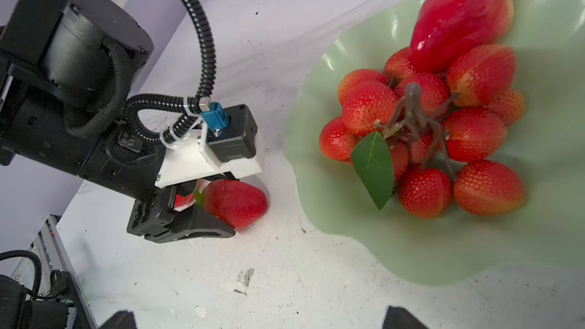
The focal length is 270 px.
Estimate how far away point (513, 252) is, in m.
0.140
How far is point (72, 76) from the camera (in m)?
0.159
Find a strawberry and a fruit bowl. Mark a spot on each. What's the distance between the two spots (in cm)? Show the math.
Strawberry: pixel (490, 192), depth: about 17.0 cm
Fruit bowl: pixel (569, 148), depth: about 16.9 cm
Offset in the image plane: about 5.6 cm
Depth offset = 17.0 - 16.9 = 0.1 cm
Total distance = sqrt(offset in the image plane^2 + depth offset^2) = sqrt(5.6^2 + 0.1^2) = 5.6 cm
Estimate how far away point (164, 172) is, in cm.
21.9
